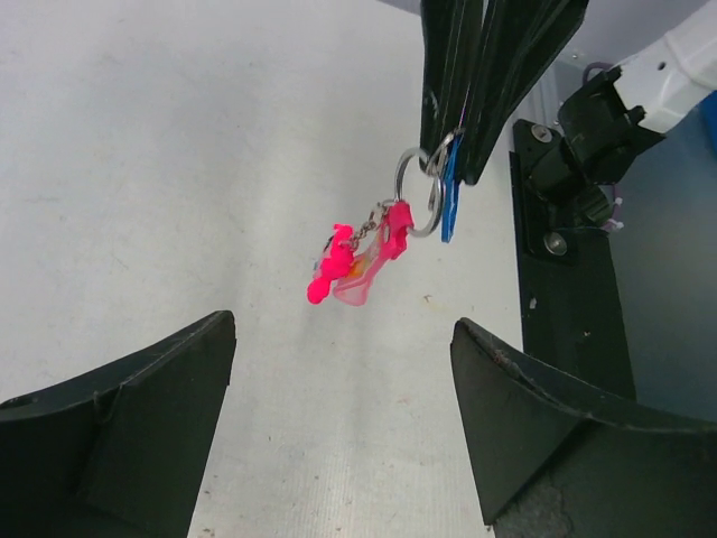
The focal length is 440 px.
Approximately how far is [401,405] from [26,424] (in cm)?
34.0

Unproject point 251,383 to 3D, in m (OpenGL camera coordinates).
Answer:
(-0.082, -0.086, -0.345)

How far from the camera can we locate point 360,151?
1.543ft

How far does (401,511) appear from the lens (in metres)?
0.341

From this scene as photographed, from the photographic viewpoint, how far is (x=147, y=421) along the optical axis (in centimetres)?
9.0

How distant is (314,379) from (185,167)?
224 millimetres

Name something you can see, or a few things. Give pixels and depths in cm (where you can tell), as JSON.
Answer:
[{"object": "bright pink plastic keys", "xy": [356, 261], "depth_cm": 23.2}, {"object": "blue-headed key", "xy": [449, 209], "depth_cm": 16.7}, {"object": "thin silvery wire keyring", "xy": [420, 189]}, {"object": "short chain", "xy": [368, 228]}]

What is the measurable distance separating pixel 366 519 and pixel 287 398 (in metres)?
0.109

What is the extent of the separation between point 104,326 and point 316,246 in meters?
0.185

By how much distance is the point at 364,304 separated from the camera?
40.0cm

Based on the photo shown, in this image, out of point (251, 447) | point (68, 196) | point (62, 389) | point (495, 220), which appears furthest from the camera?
point (495, 220)

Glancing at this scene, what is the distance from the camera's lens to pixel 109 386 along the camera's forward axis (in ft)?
0.273

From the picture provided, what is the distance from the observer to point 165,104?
42.1 cm

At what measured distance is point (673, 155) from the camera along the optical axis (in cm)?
64.8

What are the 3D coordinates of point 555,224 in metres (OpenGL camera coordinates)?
(0.226, 0.056, -0.499)

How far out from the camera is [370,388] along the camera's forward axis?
14.65 inches

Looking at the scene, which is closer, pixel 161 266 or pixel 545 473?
pixel 545 473

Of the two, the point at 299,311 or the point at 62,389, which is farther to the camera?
the point at 299,311
